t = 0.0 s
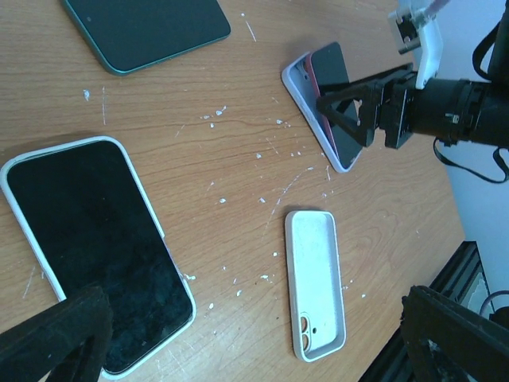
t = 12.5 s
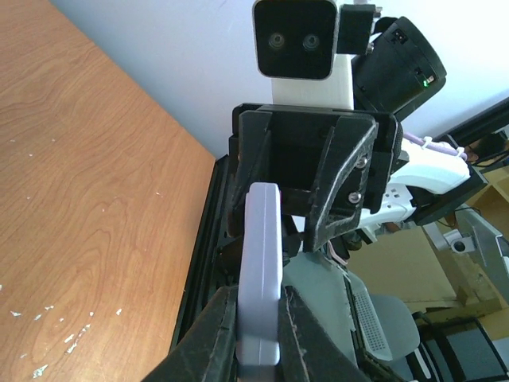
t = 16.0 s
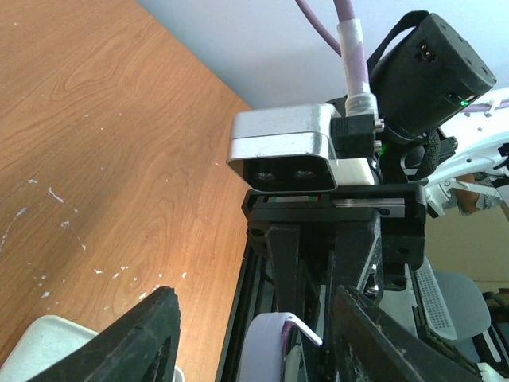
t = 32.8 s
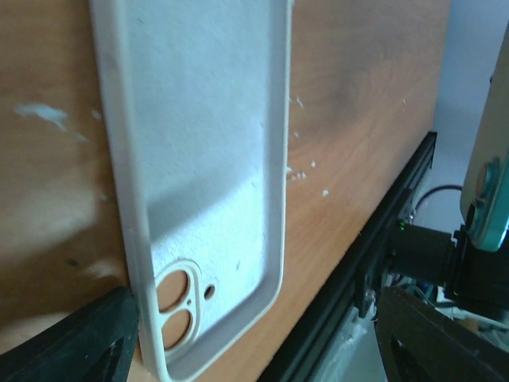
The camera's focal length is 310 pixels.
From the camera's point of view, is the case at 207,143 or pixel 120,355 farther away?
case at 207,143

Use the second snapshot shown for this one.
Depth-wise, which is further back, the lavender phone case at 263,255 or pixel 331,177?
pixel 331,177

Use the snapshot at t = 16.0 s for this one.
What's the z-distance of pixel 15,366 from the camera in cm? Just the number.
23.3

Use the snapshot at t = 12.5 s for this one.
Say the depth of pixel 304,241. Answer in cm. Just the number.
12.5

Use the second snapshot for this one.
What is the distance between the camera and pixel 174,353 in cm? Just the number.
5.7

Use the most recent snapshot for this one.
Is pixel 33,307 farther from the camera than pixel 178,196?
No

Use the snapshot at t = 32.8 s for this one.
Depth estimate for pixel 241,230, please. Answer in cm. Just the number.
13.8

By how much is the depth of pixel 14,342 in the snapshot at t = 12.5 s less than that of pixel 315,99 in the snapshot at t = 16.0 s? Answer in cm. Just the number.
42.9

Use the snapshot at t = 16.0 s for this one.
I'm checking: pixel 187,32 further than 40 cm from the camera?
Yes

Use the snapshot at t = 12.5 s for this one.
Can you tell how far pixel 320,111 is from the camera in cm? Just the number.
18.3

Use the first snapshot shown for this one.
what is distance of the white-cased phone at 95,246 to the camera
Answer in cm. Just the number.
20.0

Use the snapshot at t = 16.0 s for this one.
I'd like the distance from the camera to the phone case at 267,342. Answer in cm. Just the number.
9.0

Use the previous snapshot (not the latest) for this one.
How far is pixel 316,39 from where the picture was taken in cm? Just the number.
60.7

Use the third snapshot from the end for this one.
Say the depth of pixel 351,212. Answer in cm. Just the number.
17.4

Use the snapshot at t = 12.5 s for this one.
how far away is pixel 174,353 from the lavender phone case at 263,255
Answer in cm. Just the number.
4.0

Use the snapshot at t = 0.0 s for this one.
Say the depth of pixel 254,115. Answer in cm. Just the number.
32.8

